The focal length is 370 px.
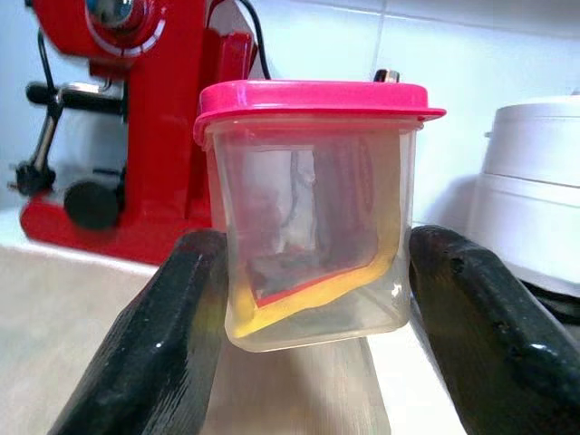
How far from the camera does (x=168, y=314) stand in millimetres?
61

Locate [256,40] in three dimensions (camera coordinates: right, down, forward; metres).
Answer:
(-0.037, -0.196, 0.412)

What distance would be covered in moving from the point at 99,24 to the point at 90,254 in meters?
0.214

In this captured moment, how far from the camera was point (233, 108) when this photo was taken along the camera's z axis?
3.62 inches

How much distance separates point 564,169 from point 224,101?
341 millimetres

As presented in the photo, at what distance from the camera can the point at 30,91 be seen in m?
0.369

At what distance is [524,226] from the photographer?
1.103 feet

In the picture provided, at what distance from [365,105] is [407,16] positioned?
50.5 centimetres

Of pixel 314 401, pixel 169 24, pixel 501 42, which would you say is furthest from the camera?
pixel 501 42

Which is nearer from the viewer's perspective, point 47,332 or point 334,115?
point 334,115

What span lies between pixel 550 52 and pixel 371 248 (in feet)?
1.885

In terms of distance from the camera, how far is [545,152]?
329 millimetres

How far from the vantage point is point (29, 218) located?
1.208ft

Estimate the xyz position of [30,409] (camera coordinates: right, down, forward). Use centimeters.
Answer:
(-11.5, 8.7, 16.2)

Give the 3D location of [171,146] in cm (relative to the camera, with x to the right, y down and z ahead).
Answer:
(-11.0, -6.2, 34.0)

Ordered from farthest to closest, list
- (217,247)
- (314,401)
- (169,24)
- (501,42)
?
(501,42), (169,24), (314,401), (217,247)

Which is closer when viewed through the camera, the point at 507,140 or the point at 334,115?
the point at 334,115

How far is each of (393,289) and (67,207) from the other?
1.100 ft

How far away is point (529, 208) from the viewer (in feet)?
1.096

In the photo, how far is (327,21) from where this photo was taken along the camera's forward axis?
518 millimetres

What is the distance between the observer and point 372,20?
515 mm

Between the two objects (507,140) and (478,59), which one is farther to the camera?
(478,59)

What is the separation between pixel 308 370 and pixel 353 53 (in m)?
0.453
